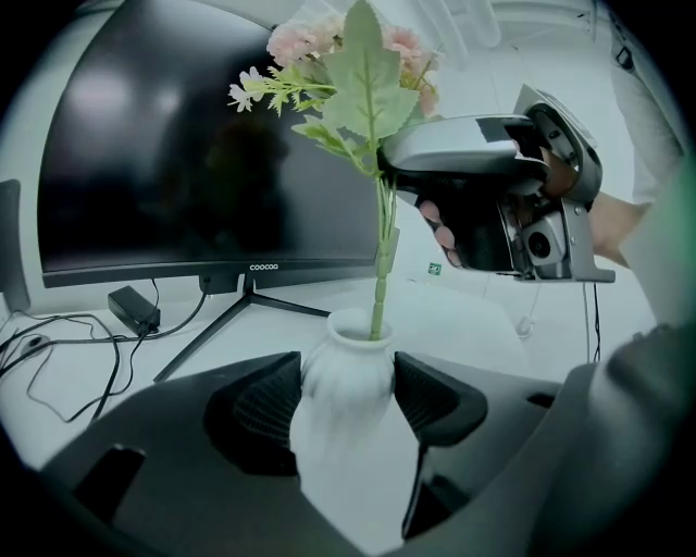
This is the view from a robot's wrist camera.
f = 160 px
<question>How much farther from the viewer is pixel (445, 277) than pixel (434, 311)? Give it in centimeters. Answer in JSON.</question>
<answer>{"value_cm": 40.3}</answer>
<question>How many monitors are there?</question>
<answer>There is one monitor.</answer>
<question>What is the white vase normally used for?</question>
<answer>It is used for holding flowers.</answer>
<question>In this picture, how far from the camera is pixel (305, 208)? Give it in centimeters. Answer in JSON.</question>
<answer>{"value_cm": 24.6}</answer>
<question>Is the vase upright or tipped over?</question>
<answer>The vase is upright.</answer>
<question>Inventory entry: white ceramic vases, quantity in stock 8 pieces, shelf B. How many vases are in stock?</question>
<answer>8 pieces</answer>
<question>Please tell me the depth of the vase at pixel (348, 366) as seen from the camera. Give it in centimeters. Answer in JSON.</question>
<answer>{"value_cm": 7.1}</answer>
